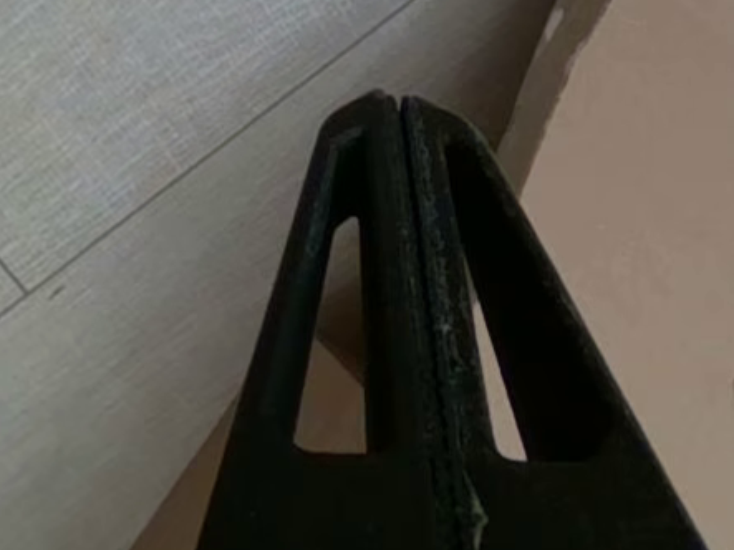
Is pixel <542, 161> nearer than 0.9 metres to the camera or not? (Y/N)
Y

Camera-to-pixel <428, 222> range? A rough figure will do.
0.10 metres

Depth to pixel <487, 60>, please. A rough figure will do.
0.46 metres

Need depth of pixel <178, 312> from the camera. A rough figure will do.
0.44 metres

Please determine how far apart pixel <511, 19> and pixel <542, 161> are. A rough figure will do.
0.12 metres

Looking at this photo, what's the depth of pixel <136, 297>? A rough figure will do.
0.43 metres

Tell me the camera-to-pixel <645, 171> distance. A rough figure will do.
0.40 metres

